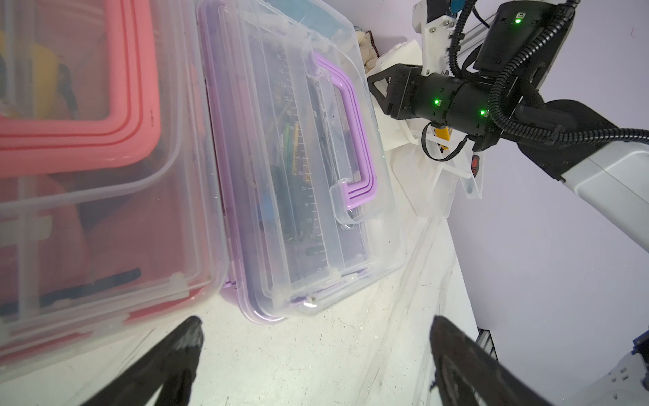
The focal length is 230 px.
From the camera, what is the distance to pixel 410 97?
0.32 metres

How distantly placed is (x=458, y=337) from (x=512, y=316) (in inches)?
28.70

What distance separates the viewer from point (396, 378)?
35.5 centimetres

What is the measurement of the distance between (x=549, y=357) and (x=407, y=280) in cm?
45.9

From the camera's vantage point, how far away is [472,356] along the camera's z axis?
72 mm

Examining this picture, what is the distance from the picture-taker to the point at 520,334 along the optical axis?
586mm

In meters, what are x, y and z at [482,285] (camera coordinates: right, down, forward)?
(0.455, 0.224, 0.638)

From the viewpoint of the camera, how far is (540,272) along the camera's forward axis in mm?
551

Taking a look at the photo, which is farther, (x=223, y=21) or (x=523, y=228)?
(x=523, y=228)

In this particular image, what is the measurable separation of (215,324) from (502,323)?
740 millimetres

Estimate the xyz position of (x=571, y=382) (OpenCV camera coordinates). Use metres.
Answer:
(0.586, 0.397, 0.527)

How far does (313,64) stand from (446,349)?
201 mm

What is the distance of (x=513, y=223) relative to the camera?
581 millimetres

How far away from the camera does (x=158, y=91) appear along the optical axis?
4.38 inches

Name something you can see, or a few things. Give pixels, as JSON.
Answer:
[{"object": "purple toolbox", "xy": [302, 182]}, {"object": "pink toolbox", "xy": [88, 196]}]

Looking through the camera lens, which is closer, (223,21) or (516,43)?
(223,21)

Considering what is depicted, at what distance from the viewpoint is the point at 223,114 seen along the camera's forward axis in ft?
0.49

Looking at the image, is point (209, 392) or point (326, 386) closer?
point (209, 392)
